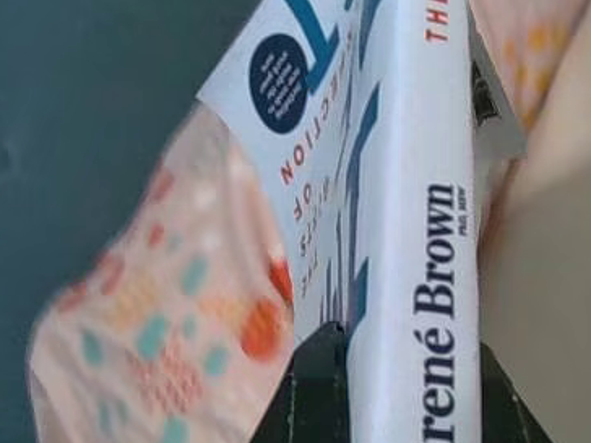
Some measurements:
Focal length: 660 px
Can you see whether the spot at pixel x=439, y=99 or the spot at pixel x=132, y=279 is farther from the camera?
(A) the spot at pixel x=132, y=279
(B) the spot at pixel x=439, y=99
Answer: (A) the spot at pixel x=132, y=279
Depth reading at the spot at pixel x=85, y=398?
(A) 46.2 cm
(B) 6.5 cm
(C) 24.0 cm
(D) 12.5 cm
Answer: (A) 46.2 cm
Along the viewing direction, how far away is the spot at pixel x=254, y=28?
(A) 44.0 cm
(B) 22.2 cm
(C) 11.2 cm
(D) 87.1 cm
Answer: (B) 22.2 cm
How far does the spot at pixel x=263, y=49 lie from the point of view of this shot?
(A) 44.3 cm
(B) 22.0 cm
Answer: (B) 22.0 cm
